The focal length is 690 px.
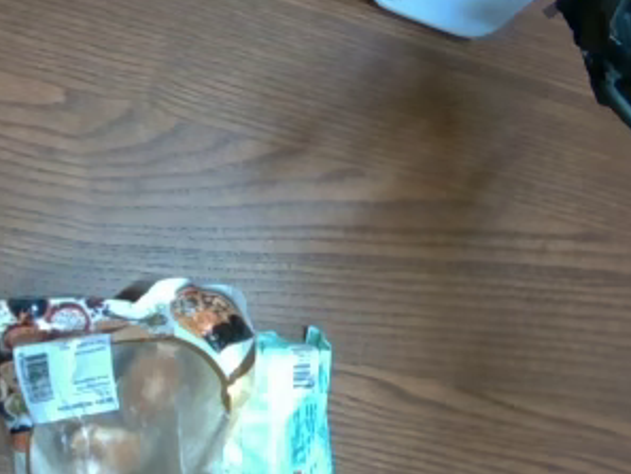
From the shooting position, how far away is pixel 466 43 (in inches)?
19.30

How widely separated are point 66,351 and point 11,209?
8.6cm

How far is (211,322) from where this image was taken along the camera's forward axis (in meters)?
0.359

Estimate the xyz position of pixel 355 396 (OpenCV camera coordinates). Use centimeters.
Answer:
(2.2, 9.6, 42.0)

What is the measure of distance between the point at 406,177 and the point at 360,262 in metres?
0.064

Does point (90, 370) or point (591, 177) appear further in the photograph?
point (591, 177)

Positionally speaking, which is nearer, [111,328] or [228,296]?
[111,328]

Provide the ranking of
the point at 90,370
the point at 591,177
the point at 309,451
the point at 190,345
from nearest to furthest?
the point at 90,370 < the point at 190,345 < the point at 309,451 < the point at 591,177

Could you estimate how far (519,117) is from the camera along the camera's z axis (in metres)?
0.501

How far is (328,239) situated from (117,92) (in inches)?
5.93

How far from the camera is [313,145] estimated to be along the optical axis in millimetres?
431

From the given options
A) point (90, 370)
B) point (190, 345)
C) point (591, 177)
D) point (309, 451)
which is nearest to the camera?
point (90, 370)

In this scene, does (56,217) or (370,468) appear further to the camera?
(370,468)

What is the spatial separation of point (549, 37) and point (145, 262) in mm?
325

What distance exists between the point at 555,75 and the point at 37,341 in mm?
390

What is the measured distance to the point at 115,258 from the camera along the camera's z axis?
0.368 metres

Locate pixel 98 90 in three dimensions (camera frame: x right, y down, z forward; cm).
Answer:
(-12.2, -8.3, 37.7)

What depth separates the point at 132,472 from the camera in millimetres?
330

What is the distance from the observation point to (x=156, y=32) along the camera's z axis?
1.301ft

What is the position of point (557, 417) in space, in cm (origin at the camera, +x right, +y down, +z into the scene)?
(15.5, 11.9, 48.2)

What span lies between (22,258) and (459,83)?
0.302 meters

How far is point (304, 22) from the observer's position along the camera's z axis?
440mm

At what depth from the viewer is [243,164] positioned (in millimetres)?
409
